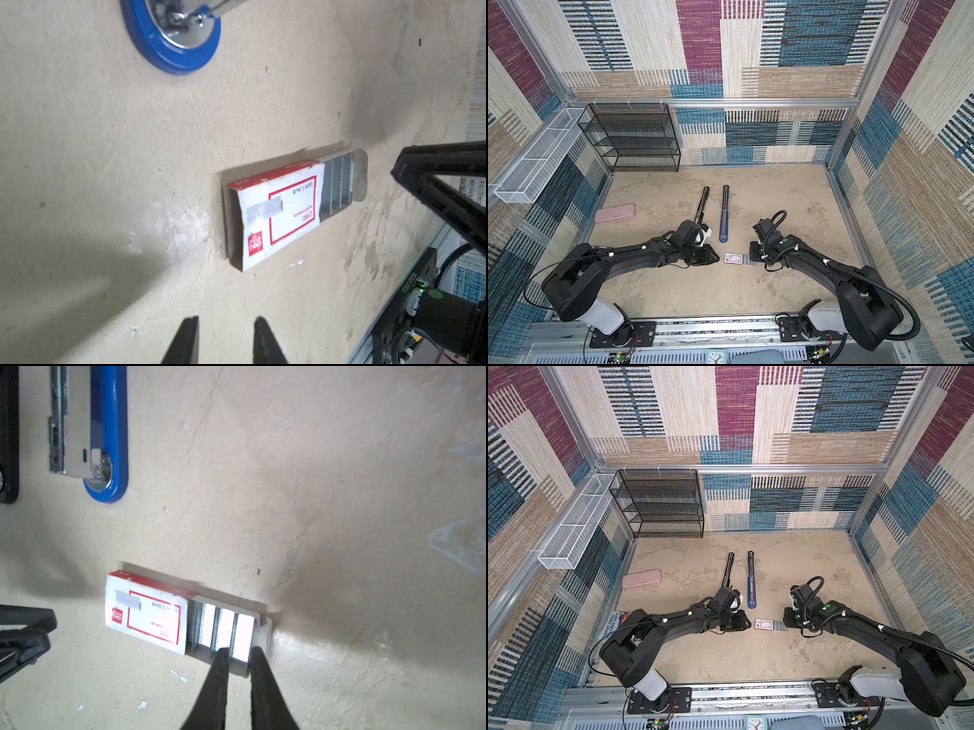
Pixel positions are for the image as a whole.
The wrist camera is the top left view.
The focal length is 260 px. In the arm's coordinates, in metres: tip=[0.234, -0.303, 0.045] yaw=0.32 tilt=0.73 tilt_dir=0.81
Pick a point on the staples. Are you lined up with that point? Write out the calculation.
Staples: pixel (338, 184)
Spot straight below the gripper: (177, 293)
Gap right in the image ≈ 0.119 m
Gap up in the image ≈ 0.038 m
Image right, in the arm's axes = (cos(yaw), sin(yaw)) = (cos(0.32), sin(0.32)) = (0.949, 0.315)
Image up, in the arm's axes = (-sin(yaw), cos(yaw)) = (-0.315, 0.949)
Move = gap right * image right + gap up * image up = 0.119 * (0.949, 0.315) + 0.038 * (-0.315, 0.949) = (0.101, 0.074) m
Target = tip + move = (0.234, -0.303) + (0.101, 0.074) = (0.335, -0.229) m
Distance to move = sqrt(0.101^2 + 0.074^2) = 0.125 m
Lined up (within 0.02 m)? 0.125 >= 0.02, so no
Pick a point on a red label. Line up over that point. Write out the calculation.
Red label: pixel (278, 213)
Spot straight below the gripper: (177, 293)
Gap right in the image ≈ 0.054 m
Gap up in the image ≈ 0.030 m
Image right, in the arm's axes = (cos(yaw), sin(yaw)) = (cos(0.32), sin(0.32)) = (0.949, 0.315)
Image up, in the arm's axes = (-sin(yaw), cos(yaw)) = (-0.315, 0.949)
Move = gap right * image right + gap up * image up = 0.054 * (0.949, 0.315) + 0.030 * (-0.315, 0.949) = (0.042, 0.045) m
Target = tip + move = (0.234, -0.303) + (0.042, 0.045) = (0.276, -0.258) m
Distance to move = sqrt(0.042^2 + 0.045^2) = 0.062 m
Lined up already (within 0.02 m)? 0.062 >= 0.02, so no
